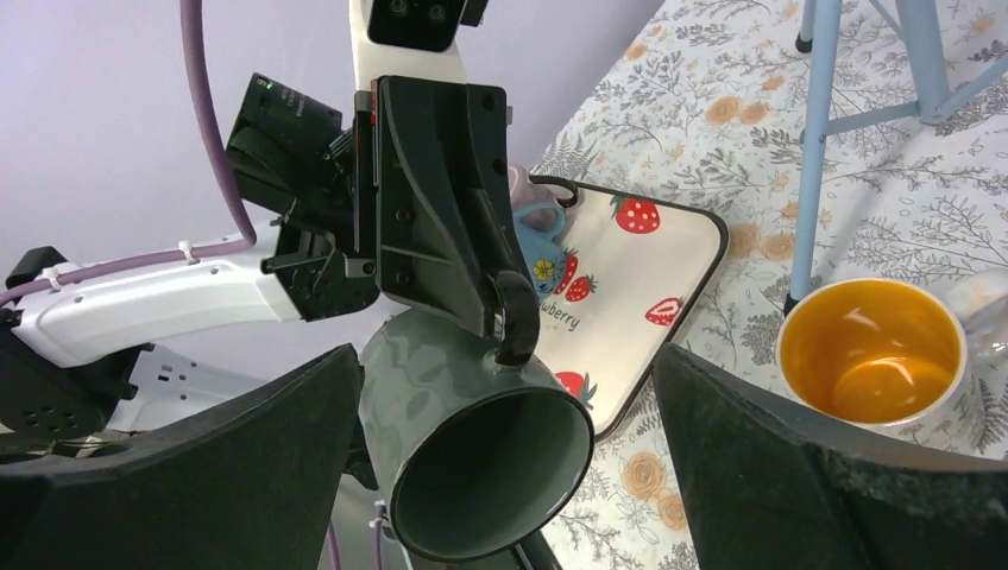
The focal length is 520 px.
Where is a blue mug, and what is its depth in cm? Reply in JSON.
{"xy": [543, 254], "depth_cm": 60.6}
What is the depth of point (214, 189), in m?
0.661
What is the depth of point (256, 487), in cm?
8.8
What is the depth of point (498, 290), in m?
0.194
